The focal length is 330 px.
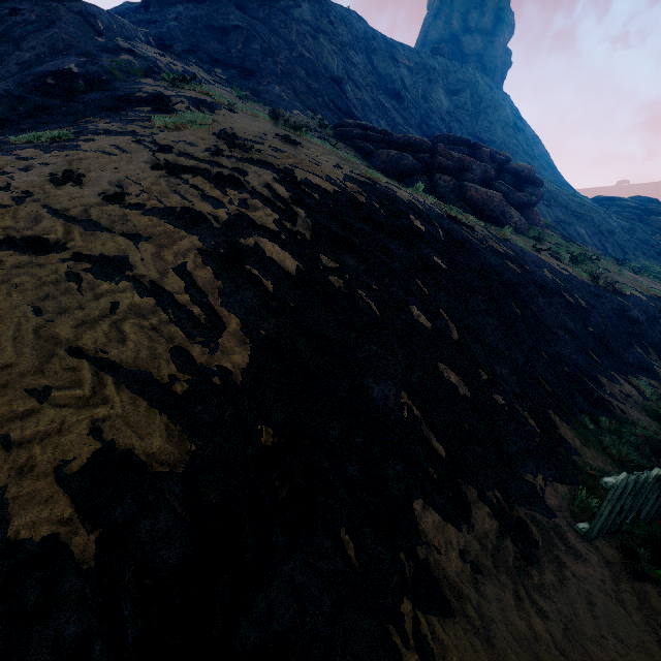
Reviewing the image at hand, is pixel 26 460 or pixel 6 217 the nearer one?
pixel 26 460

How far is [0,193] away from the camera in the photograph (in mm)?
3908

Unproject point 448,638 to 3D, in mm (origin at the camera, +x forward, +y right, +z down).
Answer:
(2686, 961, 2505)

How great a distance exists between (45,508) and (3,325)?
4.86 feet

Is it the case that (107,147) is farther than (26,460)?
Yes

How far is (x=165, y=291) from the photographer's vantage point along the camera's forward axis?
130 inches

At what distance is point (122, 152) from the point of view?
5.87m

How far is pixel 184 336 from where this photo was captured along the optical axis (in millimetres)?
3033

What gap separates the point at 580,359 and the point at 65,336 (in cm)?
1115

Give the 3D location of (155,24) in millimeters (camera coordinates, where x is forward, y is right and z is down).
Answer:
(23688, -12547, -21948)

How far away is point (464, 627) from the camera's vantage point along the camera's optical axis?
280cm

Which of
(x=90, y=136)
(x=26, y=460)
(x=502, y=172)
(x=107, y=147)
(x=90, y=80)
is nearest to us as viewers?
(x=26, y=460)

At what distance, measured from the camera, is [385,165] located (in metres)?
15.1

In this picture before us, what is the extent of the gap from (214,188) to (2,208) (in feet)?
8.70

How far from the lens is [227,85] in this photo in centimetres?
1889

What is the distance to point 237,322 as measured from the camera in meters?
3.52

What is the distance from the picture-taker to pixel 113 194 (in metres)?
4.39

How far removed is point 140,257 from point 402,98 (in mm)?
43658

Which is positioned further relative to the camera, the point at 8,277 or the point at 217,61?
the point at 217,61

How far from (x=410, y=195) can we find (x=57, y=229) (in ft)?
27.0

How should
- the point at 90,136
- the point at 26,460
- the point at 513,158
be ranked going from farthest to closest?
the point at 513,158
the point at 90,136
the point at 26,460

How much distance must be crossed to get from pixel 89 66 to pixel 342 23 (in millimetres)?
30478

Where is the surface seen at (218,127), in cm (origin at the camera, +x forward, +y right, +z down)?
(864, -293, -531)
